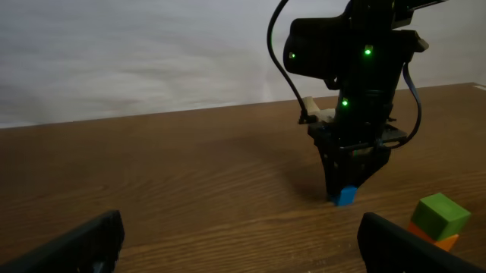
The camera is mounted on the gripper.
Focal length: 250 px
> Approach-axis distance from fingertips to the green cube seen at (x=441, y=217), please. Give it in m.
0.10 metres.
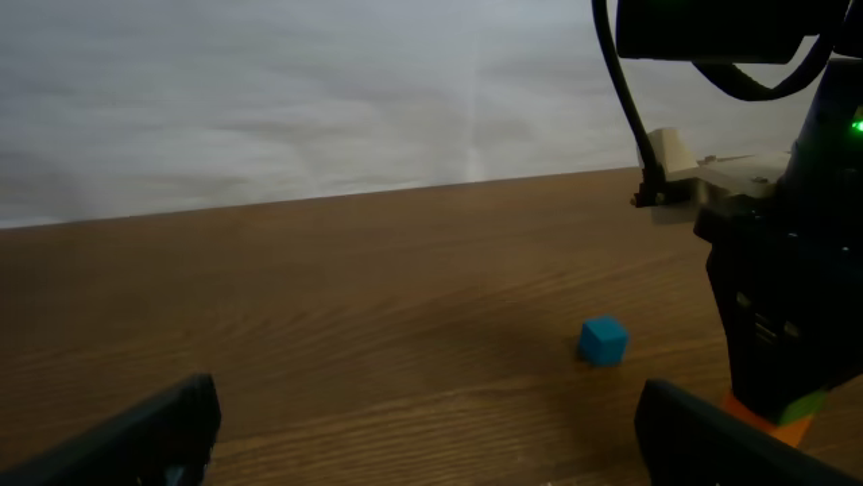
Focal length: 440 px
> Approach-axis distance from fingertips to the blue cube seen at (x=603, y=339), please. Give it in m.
0.21 metres.
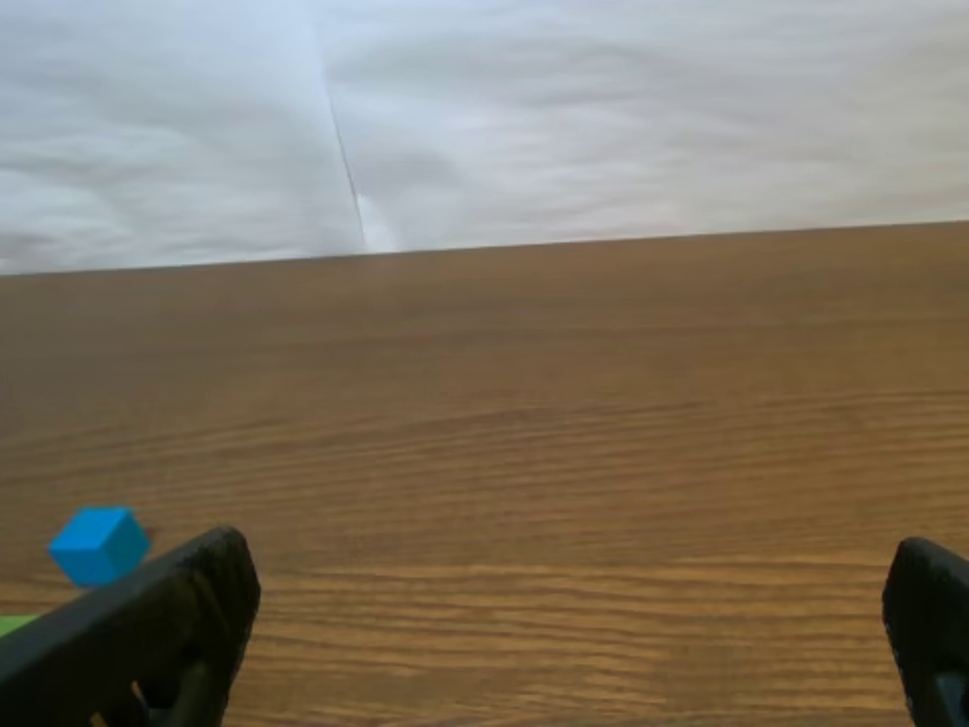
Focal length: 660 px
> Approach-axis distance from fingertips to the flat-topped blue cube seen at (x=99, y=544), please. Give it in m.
0.13 metres.
